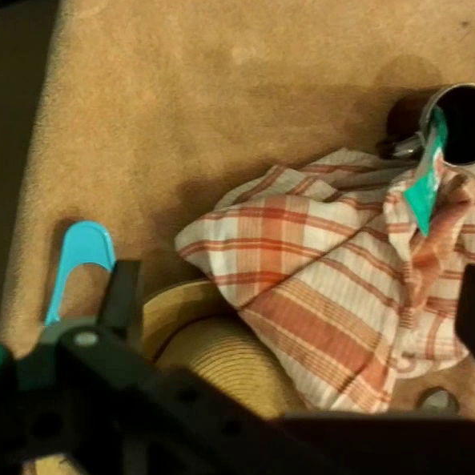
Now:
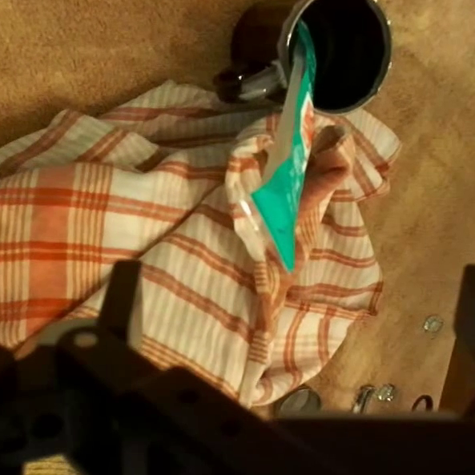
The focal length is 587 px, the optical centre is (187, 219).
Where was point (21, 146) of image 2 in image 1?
[249, 187]
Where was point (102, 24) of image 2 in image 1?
[301, 112]
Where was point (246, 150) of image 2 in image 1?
[397, 189]
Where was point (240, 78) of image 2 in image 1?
[394, 143]
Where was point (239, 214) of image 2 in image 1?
[392, 230]
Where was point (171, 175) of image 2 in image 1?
[346, 205]
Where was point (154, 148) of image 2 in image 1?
[333, 190]
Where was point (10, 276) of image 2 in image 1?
[249, 257]
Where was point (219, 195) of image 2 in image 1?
[377, 220]
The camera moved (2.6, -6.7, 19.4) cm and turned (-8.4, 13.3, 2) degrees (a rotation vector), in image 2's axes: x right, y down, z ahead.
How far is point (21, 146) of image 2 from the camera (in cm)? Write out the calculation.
Same point in image 1: (249, 187)
Lens distortion: small
With the camera's turn undone = (249, 187) rotated by (8.4, -13.3, -2) degrees = (109, 99)
Parallax in x = 109 − 21 = 88 px
Pixels from centre = 109 − 187 = -78 px
Depth = (focal length × move right − pixels from centre × move ahead) / parallax = (587 × 2.6 − (-78) × 19.4) / 88 = (1526.2 − (-1513.2)) / 88 = 3039.4 / 88 = 34.5 cm
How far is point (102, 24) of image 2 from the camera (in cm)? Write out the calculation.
Same point in image 1: (301, 112)
Lens distortion: small
With the camera's turn undone = (301, 112) rotated by (8.4, -13.3, -2) degrees = (159, 21)
Parallax in x = 159 − 102 = 57 px
Pixels from centre = 159 − 187 = -28 px
Depth = (focal length × move right − pixels from centre × move ahead) / parallax = (587 × 2.6 − (-28) × 19.4) / 57 = (1526.2 − (-543.2)) / 57 = 2069.4 / 57 = 36.3 cm
